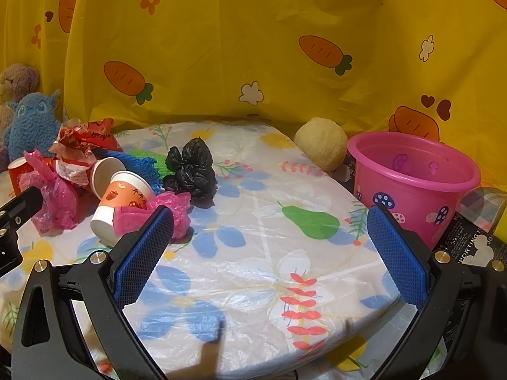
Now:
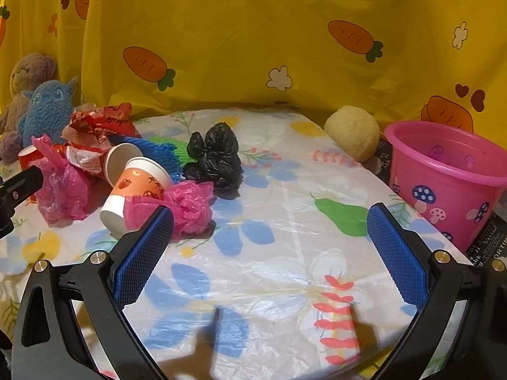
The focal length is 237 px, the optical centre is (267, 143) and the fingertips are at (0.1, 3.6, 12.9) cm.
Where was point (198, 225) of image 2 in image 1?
[178, 231]
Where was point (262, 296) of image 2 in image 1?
[236, 292]
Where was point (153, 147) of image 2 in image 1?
[134, 160]
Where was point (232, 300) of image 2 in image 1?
[210, 295]
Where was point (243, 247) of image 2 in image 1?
[218, 250]
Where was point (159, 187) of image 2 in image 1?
[142, 198]
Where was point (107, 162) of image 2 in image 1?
[93, 176]
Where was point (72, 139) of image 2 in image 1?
[62, 154]
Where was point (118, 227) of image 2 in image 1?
[107, 235]
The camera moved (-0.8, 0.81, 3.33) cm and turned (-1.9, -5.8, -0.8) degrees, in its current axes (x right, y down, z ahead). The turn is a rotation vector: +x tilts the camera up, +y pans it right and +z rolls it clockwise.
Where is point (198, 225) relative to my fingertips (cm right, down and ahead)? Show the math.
Same point in image 1: (178, 231)
Lens distortion: too large to triangulate
Estimated depth ≈ 22.6 cm
Right of the camera ≈ -7.1 cm
Down from the camera ≈ 8.4 cm
From the fingertips = (right, down, depth) - fingertips = (-7.1, 8.4, 22.6) - (0.1, 3.6, 12.9) = (-7.2, 4.8, 9.7) cm
Would closing now pinch that exact spot? no
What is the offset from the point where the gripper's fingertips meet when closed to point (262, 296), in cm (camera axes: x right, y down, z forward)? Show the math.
Same point in image 1: (236, 292)
Lens distortion: too large to triangulate
Estimated depth ≈ 16.8 cm
Right of the camera ≈ -0.5 cm
Down from the camera ≈ 12.9 cm
From the fingertips = (right, down, depth) - fingertips = (-0.5, 12.9, 16.8) - (0.1, 3.6, 12.9) = (-0.6, 9.3, 3.9) cm
Would closing now pinch that exact spot? no
